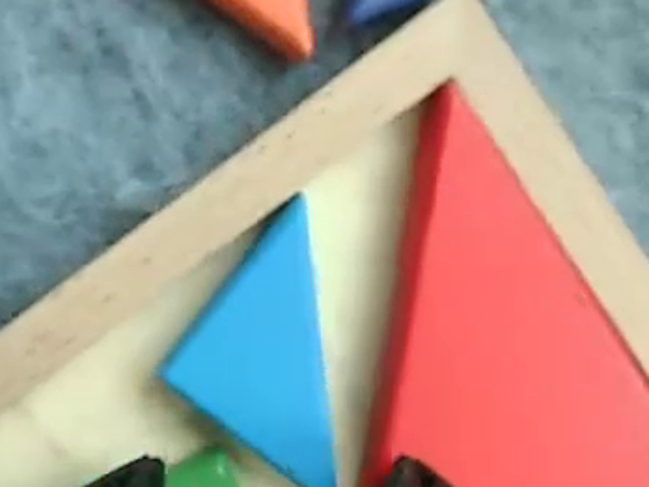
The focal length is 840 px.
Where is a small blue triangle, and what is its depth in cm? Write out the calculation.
Position in the image: (245, 362)
Endpoints: (160, 370), (321, 352)
Span in pixels = √((321 - 160)² + (370 - 352)²) = 162 px
Physical span ≈ 2.3 cm
Depth = focal length · physical span / span in pixels = 840 · 2.3 / 162 = 11.9 cm
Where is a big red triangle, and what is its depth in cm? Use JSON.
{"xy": [515, 389], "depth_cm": 12.4}
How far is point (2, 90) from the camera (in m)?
0.123
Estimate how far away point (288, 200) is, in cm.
12.1
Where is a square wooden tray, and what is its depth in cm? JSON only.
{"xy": [51, 403], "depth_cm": 12.7}
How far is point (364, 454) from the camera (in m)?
0.131
